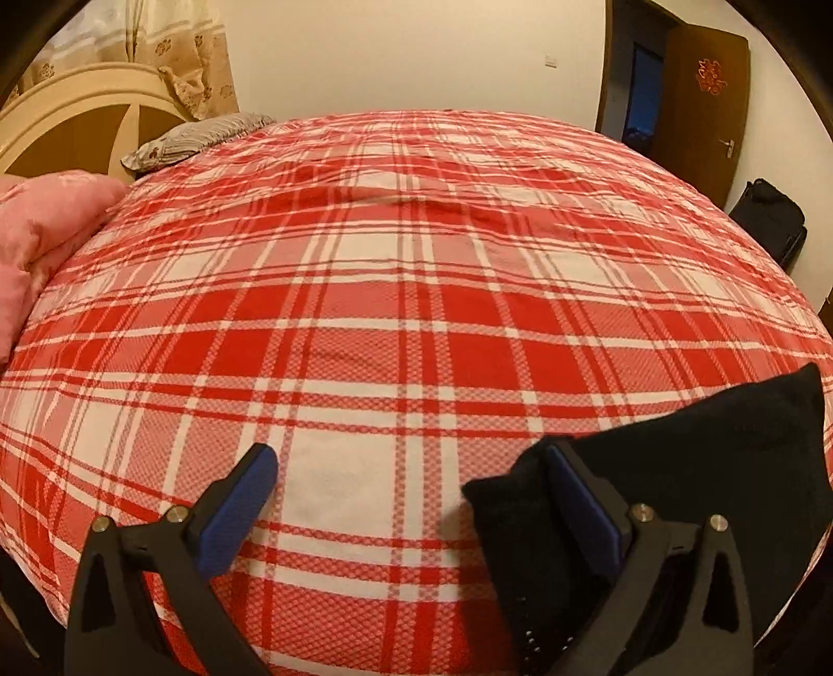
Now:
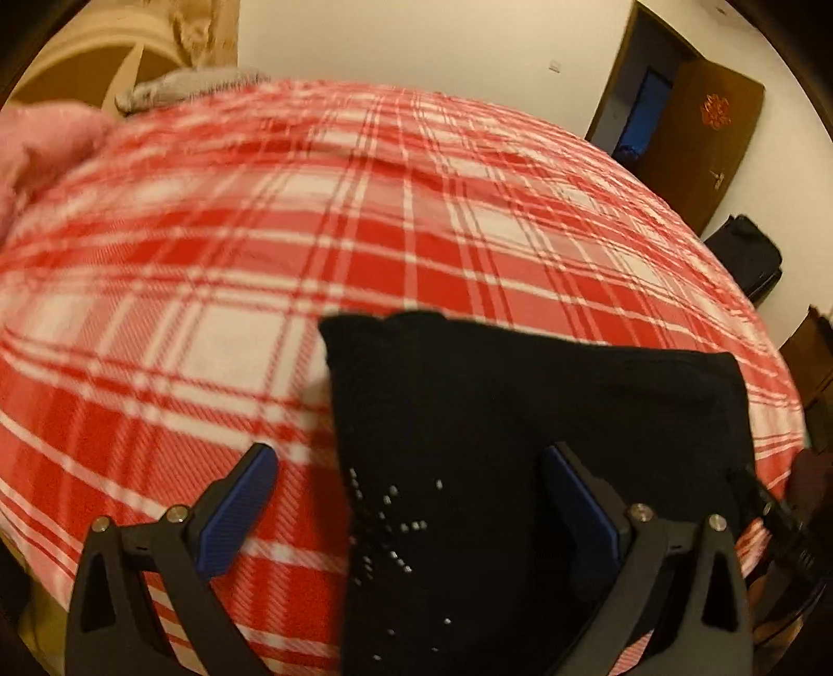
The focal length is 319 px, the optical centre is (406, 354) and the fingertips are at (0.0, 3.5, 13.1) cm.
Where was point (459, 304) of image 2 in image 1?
[575, 385]
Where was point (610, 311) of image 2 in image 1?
[697, 347]
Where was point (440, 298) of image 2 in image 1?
[555, 381]
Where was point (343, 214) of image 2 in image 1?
[420, 283]
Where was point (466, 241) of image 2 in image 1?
[555, 295]
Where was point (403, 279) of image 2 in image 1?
[513, 365]
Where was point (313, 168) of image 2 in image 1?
[362, 223]
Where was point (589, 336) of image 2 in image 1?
[687, 384]
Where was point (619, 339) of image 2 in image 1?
[711, 379]
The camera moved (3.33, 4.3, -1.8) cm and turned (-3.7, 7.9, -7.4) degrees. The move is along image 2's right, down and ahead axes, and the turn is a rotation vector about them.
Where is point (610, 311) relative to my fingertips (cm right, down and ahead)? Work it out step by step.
In image 1: (697, 347)
Lens distortion: too large to triangulate
Depth ≈ 20.7 cm
Right of the camera ≈ 15.6 cm
Down from the camera ≈ -3.3 cm
Offset = (right, down, depth) − fingertips = (15.6, -3.3, 20.7) − (0.0, 3.5, 13.1) = (15.6, -6.8, 7.6) cm
Is that point where the fingertips would close? no
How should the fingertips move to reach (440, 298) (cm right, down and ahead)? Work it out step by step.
In image 1: (555, 381)
Lens distortion: small
Without the rotation = (555, 381) rotated by (3.7, -7.9, 7.4) degrees = (501, 375)
Shift in y = 375 − 298 = 77 px
Pixels from centre = 375 − 354 = 21 px
Depth = (focal length × move down − pixels from centre × move ahead) ÷ shift = (319 × 4.3 − 21 × (-1.8)) ÷ 77 = (1371.7 − (-37.8)) ÷ 77 = 1409.5 ÷ 77 = 18.3 cm
Right of the camera = (x − centre x) × depth ÷ focal length = (440 − 406) × 18.3 ÷ 319 = 2.0 cm
Down from the camera = (y − centre y) × depth ÷ focal length = (298 − 354) × 18.3 ÷ 319 = -3.2 cm
Offset = (right, down, depth) − fingertips = (2.0, -3.2, 18.3) − (0.0, 3.5, 13.1) = (2.0, -6.7, 5.2) cm
Is that point where the fingertips would close? no
